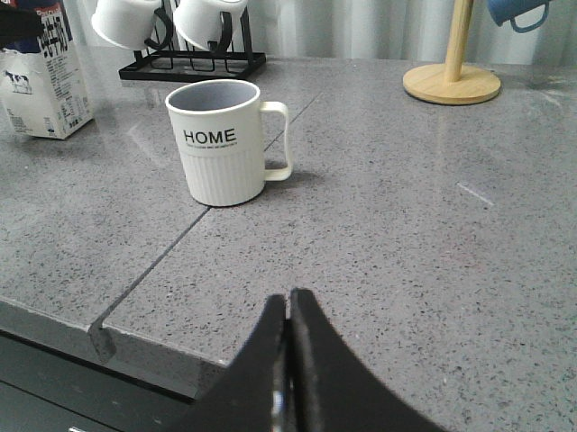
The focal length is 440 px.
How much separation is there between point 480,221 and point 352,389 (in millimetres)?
340

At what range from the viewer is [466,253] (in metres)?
0.342

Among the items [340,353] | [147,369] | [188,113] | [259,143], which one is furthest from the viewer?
[259,143]

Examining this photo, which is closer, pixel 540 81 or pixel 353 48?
pixel 540 81

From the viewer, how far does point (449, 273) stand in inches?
12.84

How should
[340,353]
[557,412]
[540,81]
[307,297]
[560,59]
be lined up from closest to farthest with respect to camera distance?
[340,353]
[307,297]
[557,412]
[540,81]
[560,59]

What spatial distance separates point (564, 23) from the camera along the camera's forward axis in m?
0.683

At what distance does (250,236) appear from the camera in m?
0.378

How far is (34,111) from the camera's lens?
0.546m

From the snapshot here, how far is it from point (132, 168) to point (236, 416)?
46.4 centimetres

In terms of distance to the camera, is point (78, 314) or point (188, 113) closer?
point (78, 314)

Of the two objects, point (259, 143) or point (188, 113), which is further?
point (259, 143)

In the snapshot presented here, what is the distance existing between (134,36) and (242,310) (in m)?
0.552

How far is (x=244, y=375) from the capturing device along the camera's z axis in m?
0.076

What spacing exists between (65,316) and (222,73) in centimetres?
51.4

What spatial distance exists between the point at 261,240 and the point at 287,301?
0.094 metres

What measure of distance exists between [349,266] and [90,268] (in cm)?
20.6

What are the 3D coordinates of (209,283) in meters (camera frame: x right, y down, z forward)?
(-0.057, 0.058, 0.334)

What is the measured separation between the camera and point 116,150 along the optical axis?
535 mm

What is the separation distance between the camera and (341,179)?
44.5 cm

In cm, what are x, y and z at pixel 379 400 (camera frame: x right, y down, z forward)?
(1.4, 2.9, 6.7)

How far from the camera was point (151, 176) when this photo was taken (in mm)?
474

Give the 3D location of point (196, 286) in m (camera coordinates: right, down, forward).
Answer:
(-0.066, 0.061, 0.332)
